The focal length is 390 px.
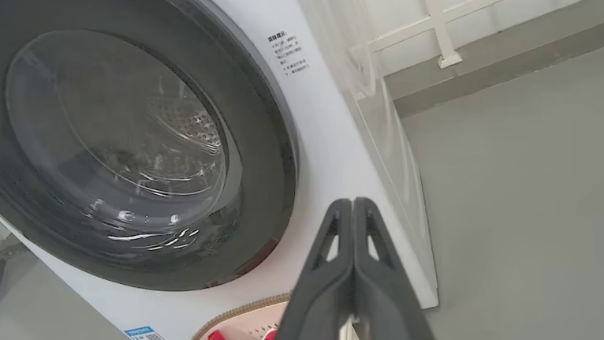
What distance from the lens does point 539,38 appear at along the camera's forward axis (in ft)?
3.731

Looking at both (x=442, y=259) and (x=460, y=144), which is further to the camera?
(x=460, y=144)

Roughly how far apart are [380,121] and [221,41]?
0.325m

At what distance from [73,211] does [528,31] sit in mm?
1348

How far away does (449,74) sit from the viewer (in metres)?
1.225

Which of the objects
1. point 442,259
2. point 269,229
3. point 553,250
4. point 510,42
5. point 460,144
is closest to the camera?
point 269,229

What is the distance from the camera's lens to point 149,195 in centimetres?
63.8

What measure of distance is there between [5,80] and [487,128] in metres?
1.004

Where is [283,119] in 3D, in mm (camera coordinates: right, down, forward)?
(-21, -56, 436)

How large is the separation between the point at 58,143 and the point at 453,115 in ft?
3.250

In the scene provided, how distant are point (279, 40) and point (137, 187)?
0.356 m

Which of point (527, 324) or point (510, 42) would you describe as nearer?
point (527, 324)

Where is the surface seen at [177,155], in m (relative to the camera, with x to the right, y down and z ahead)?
(-0.181, -0.021, 0.584)

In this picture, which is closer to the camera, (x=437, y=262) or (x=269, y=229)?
(x=269, y=229)

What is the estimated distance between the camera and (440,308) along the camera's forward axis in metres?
0.636

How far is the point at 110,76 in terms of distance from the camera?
0.526 metres

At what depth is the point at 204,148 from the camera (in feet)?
1.848

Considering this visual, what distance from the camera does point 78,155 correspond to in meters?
0.625

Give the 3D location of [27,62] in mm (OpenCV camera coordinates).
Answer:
(-348, -136, 522)

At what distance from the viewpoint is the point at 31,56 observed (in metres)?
0.516

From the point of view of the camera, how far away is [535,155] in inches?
32.54

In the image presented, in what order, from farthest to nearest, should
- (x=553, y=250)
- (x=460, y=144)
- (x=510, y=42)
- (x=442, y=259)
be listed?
(x=510, y=42), (x=460, y=144), (x=442, y=259), (x=553, y=250)

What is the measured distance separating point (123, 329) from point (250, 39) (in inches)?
25.60
